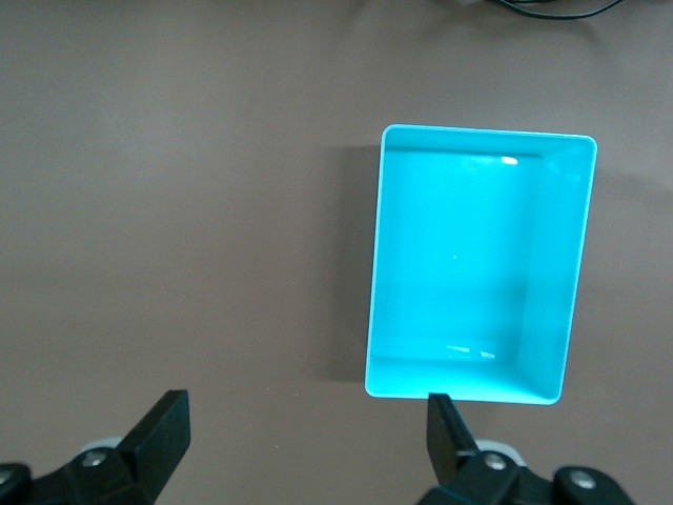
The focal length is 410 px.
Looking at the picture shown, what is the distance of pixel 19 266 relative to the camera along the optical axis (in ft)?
1.874

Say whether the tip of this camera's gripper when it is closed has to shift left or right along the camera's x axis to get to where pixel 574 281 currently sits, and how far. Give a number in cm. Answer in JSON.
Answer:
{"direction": "right", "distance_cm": 28.3}

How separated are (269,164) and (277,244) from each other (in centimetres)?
10.9

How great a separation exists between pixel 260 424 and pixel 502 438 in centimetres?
36.2

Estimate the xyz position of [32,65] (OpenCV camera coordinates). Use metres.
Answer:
(-0.405, -0.249, 0.533)

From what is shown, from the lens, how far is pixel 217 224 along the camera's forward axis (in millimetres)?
562

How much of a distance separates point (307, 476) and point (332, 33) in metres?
0.634

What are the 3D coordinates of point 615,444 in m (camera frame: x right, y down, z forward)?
(0.415, 0.286, 0.605)

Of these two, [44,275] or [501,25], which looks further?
[44,275]

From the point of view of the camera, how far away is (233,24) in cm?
52.5

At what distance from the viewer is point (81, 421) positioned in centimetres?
60.6

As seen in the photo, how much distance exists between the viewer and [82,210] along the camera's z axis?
56.0 centimetres

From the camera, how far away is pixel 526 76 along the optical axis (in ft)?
1.745

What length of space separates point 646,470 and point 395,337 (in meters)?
0.436

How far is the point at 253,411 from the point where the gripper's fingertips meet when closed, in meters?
0.486

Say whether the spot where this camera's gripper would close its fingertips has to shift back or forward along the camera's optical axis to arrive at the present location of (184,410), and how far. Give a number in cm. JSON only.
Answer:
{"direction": "back", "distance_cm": 1.9}

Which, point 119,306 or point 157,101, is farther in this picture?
point 119,306

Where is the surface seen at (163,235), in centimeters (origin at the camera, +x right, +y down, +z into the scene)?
(-24.4, -2.6, 56.5)

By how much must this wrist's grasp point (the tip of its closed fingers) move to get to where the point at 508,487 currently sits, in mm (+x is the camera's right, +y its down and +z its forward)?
(51, -5, -69)

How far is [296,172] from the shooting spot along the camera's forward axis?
0.551 metres

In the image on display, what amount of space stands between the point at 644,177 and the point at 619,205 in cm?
4.8

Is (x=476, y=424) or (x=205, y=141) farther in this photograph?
(x=476, y=424)

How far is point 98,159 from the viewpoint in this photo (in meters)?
0.550

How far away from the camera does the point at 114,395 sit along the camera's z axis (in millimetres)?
599

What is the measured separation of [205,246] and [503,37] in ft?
1.592
